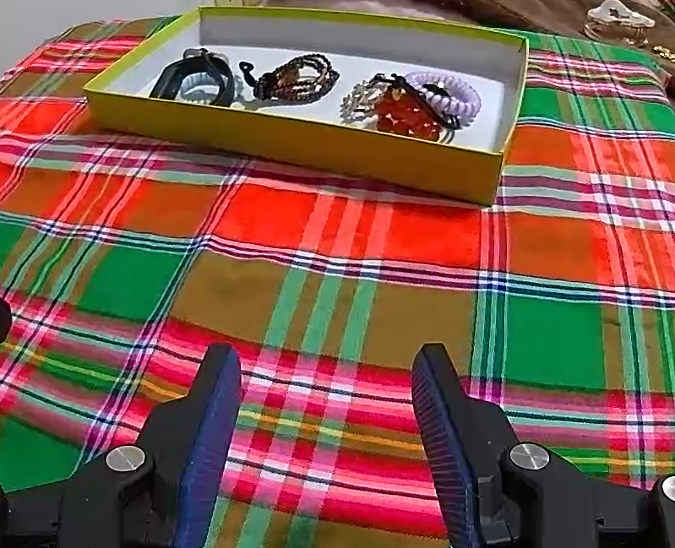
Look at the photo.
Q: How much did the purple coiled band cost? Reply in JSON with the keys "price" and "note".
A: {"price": null, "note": "The photo doesn't show what it cost, so I can't tell."}
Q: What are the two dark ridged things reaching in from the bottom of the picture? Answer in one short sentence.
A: They are the fingers of a gripper.
Q: Tell me the distance from the viewpoint to the shallow yellow-green box at pixel x=293, y=148.
A: about 27.7 centimeters
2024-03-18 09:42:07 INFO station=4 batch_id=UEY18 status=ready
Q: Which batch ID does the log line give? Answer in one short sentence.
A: The batch ID is UEY18.
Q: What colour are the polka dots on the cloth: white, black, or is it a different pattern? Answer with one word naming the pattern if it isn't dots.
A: Plaid
